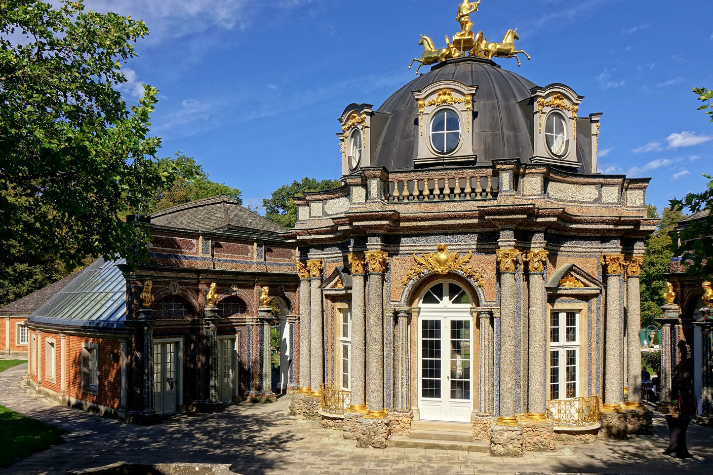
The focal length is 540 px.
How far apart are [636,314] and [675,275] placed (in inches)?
217

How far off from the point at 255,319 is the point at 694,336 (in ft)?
57.6

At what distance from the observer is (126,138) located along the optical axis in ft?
41.0

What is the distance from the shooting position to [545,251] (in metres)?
14.9

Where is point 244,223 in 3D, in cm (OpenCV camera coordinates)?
(-525, -65, 2523)

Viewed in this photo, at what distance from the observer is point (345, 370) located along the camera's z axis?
17.8m

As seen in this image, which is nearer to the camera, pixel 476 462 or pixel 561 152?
pixel 476 462

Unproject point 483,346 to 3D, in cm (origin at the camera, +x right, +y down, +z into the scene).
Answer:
(359, 306, 1509)

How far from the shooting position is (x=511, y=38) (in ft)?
69.2

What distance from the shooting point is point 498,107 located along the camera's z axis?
57.7ft

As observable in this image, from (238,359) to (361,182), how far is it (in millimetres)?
10733

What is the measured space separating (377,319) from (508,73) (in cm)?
1065

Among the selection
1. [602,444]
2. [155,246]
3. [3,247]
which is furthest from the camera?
[155,246]

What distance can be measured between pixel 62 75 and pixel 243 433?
1151 centimetres

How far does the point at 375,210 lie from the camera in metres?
15.4

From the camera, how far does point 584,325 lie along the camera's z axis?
16067 mm

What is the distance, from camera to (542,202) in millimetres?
14975

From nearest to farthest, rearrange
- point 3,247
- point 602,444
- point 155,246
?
1. point 3,247
2. point 602,444
3. point 155,246

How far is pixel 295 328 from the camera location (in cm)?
2366

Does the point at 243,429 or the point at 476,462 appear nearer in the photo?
the point at 476,462

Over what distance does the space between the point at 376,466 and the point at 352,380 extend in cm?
296

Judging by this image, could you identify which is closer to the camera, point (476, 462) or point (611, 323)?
point (476, 462)

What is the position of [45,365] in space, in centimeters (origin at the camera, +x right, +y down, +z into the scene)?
(-1413, 580, 2482)
